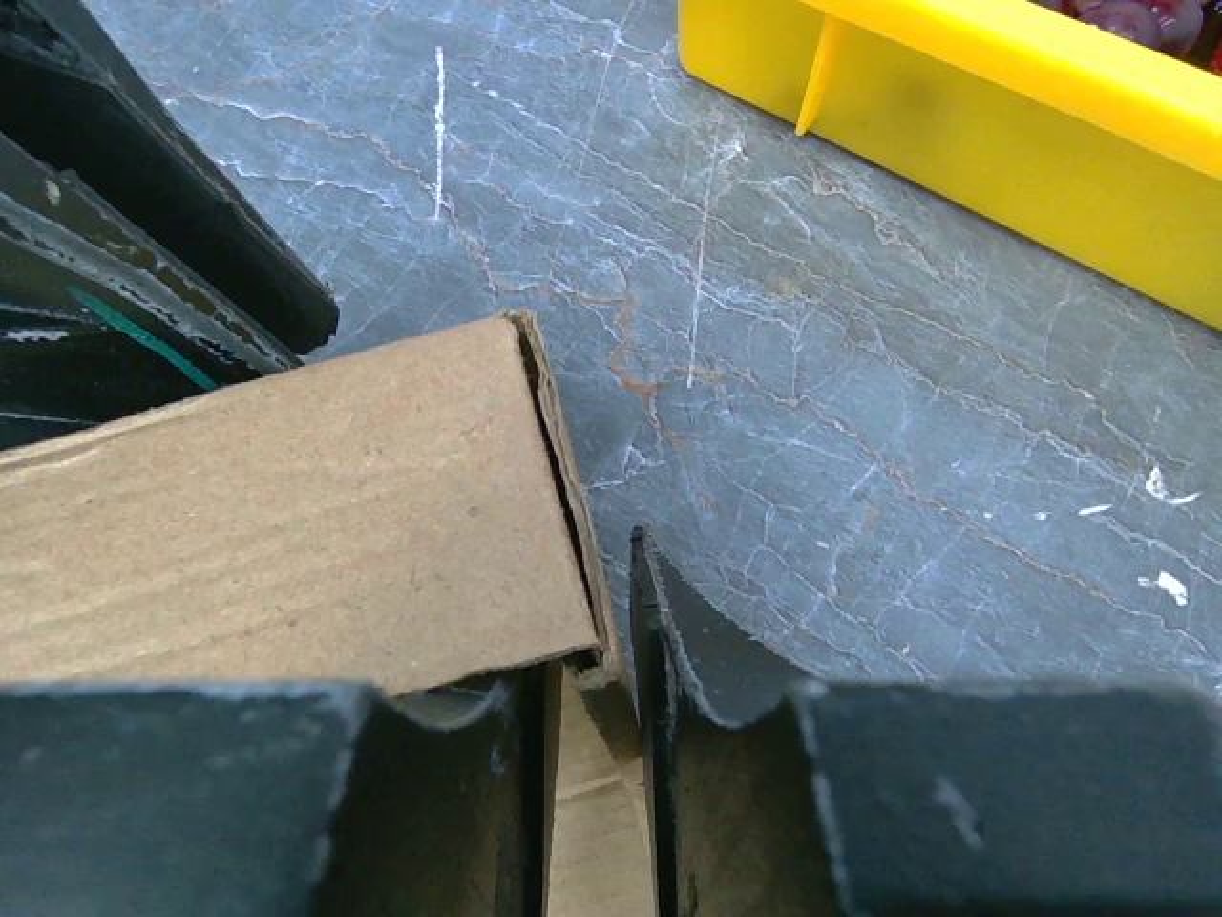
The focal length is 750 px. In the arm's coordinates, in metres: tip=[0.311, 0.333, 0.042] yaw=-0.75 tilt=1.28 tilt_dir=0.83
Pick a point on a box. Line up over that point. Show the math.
Box: pixel (371, 516)
Where the gripper would land: (599, 585)
Error right in the image ≈ -0.024 m
Error up in the image ≈ -0.014 m (as if seen from straight overhead; perspective puts the point's pixel above the landing spot)
Image right, in the arm's axes = (cos(yaw), sin(yaw)) = (cos(-0.75), sin(-0.75)) = (0.732, -0.682)
Image up, in the arm's axes = (-sin(yaw), cos(yaw)) = (0.682, 0.732)
Move = error right × image right + error up × image up = -0.024 × (0.732, -0.682) + (-0.014) × (0.682, 0.732) = (-0.027, 0.006) m
New position = tip + move = (0.311, 0.333) + (-0.027, 0.006) = (0.284, 0.339) m
Distance to move = √((-0.027)² + 0.006²) = 0.028 m
Lined up already (within 0.02 m)? 0.028 ≥ 0.02, so no
